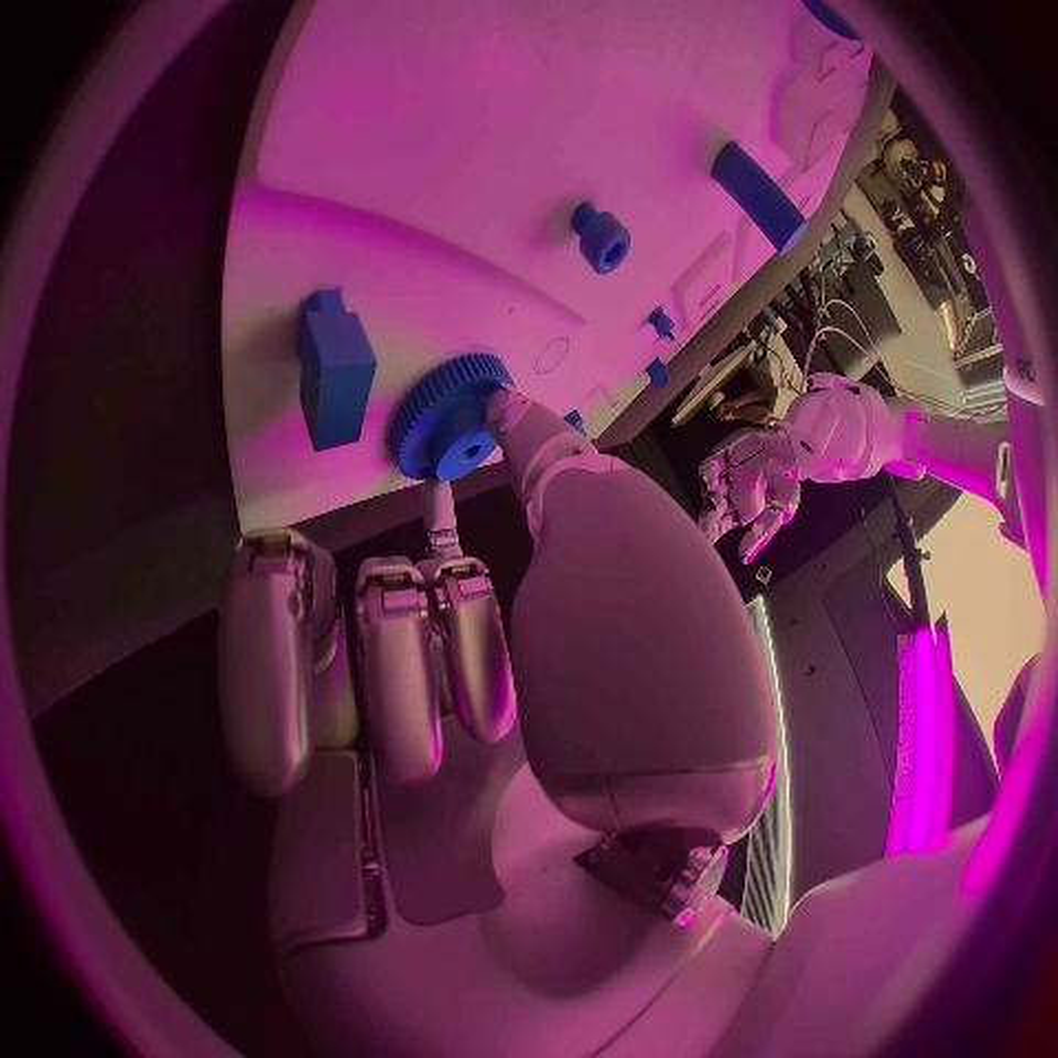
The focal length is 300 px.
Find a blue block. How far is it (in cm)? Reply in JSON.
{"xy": [336, 364], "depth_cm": 4.9}
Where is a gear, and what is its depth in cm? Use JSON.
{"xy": [450, 422], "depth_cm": 11.2}
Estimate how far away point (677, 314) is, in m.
0.204
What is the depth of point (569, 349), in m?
0.157
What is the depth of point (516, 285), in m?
0.094
